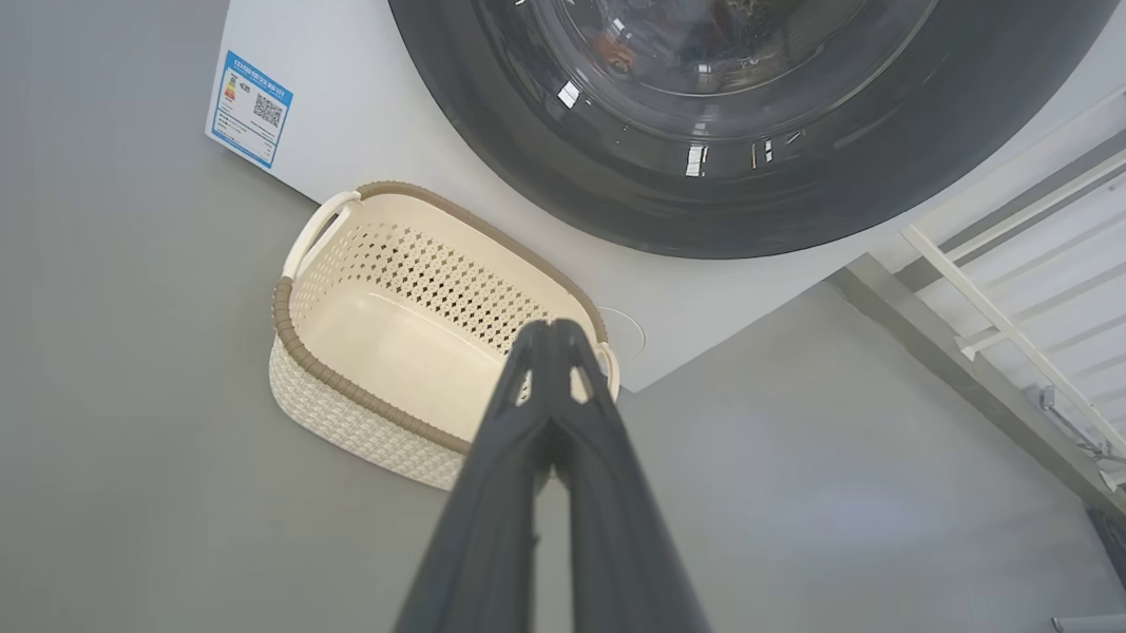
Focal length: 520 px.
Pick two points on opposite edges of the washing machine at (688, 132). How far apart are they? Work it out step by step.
True size ≈ 73.6 cm
Opposite edges: (207, 132), (1049, 132)
Apparent size = 1049 − 207 = 842 px
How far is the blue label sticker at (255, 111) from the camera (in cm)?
51.2
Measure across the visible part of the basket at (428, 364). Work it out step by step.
True size ≈ 23.6 cm
Opposite edges: (371, 461), (505, 235)
Apparent size = √((505 − 371)² + (461 − 235)²) = 263 px
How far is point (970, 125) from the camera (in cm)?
34.1
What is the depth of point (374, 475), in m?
0.439
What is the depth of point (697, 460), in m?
0.684
